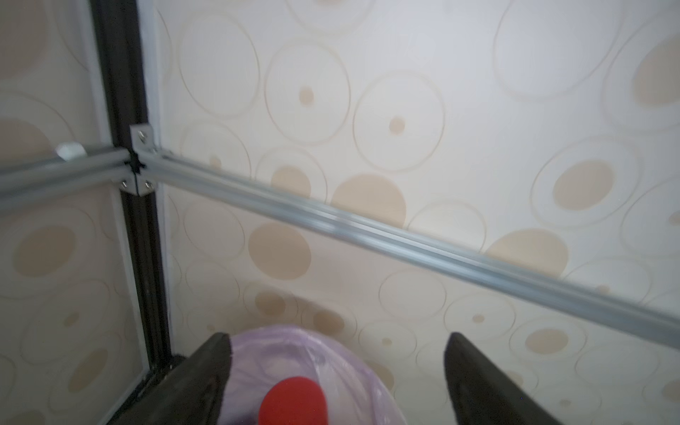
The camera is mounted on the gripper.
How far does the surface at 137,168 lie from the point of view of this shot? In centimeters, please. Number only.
32.4

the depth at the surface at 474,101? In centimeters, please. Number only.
25.7

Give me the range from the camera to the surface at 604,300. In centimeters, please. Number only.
30.5

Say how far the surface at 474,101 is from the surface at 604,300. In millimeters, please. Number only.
296

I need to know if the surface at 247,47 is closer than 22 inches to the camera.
yes

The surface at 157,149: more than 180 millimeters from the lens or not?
yes

